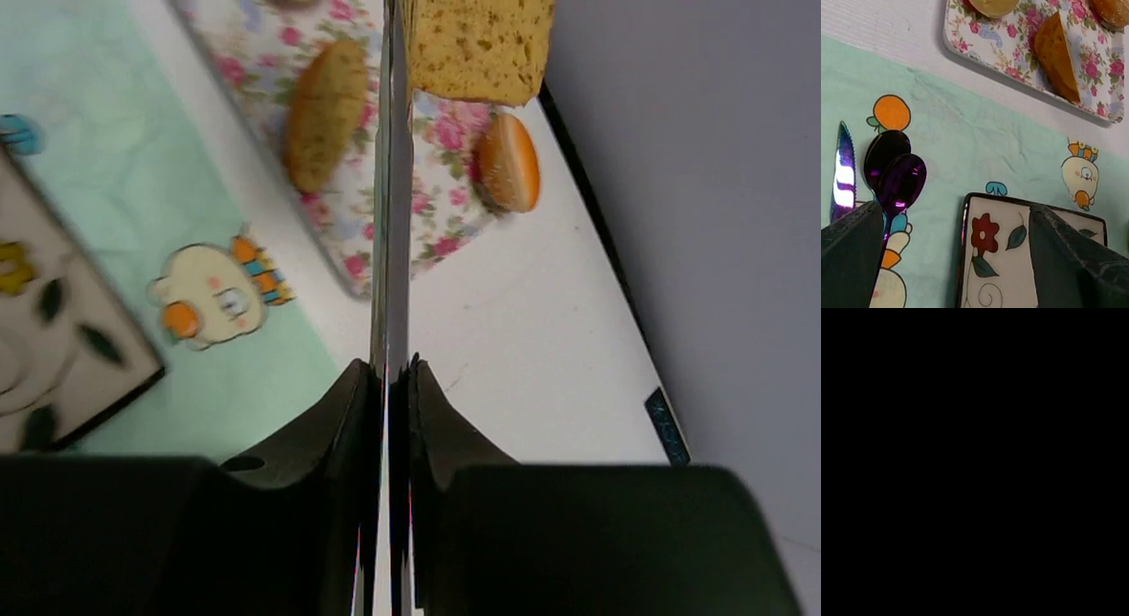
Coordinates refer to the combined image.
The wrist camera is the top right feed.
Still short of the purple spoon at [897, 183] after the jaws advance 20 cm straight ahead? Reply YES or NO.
NO

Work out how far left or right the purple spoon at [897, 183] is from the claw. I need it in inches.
left by 2.1

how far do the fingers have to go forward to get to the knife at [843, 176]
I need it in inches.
4.2

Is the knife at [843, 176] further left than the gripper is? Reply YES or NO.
YES

